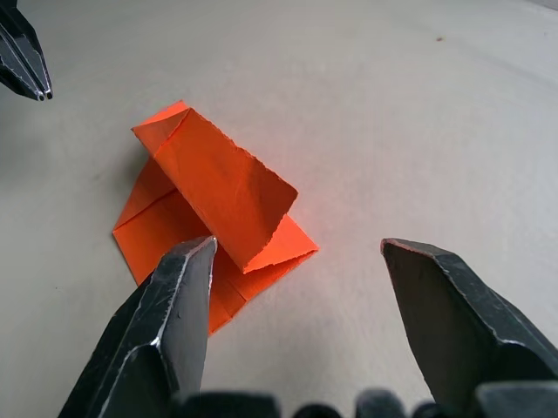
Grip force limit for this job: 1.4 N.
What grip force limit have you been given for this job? 1.4 N
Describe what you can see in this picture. A folded piece of orange paper lies on a plain pale surface, with dark, worn gripper fingers reaching in from the bottom and another dark, pointed tip at the upper left.
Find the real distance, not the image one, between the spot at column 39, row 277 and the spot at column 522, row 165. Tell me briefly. About 23.3 cm, straight-line.
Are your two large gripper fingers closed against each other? No, they're apart.
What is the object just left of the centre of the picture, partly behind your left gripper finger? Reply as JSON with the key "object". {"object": "folded orange paper"}
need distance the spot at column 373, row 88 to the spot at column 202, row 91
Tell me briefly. Approximately 11.0 cm.
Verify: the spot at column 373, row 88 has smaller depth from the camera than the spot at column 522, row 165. no
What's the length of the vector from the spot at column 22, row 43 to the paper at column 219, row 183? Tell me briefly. Around 12.6 cm.
